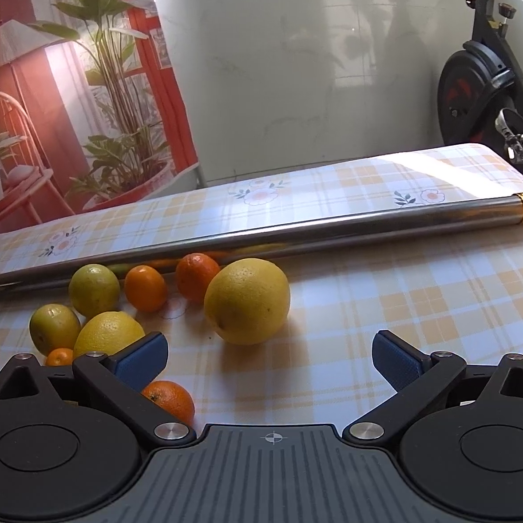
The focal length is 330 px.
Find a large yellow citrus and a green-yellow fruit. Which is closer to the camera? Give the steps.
Large yellow citrus: at (246, 301), depth ≈ 20.0 cm
Green-yellow fruit: at (94, 290), depth ≈ 25.3 cm
Comparison: 20.0 < 25.3
Closer to the camera: large yellow citrus
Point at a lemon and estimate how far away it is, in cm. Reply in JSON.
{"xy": [108, 334], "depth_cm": 19.4}
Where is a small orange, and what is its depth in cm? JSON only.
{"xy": [168, 399], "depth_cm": 17.7}
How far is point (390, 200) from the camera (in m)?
0.327
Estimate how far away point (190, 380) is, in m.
0.216
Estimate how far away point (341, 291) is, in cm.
25.0
